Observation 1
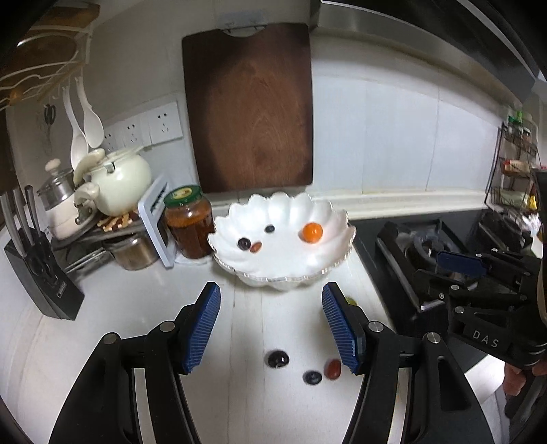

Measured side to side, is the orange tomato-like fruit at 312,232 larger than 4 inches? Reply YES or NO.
NO
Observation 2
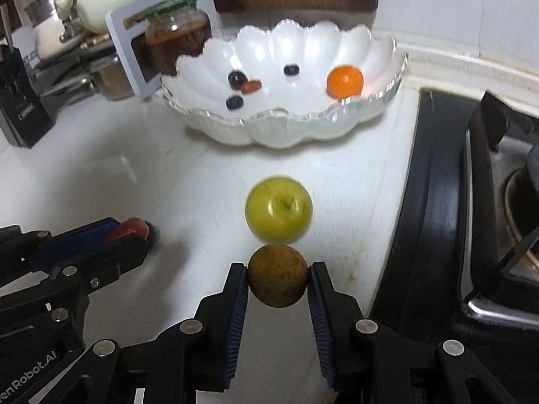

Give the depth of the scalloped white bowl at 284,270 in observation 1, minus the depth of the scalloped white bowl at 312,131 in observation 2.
5.9 inches
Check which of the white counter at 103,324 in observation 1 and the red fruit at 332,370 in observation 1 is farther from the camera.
the white counter
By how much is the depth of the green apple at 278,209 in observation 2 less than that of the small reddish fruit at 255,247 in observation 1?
9.6 inches
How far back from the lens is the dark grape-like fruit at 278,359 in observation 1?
9.6 inches
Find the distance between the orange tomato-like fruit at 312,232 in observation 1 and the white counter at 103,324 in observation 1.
19.4 inches
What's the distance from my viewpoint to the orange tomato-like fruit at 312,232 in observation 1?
17.2 inches
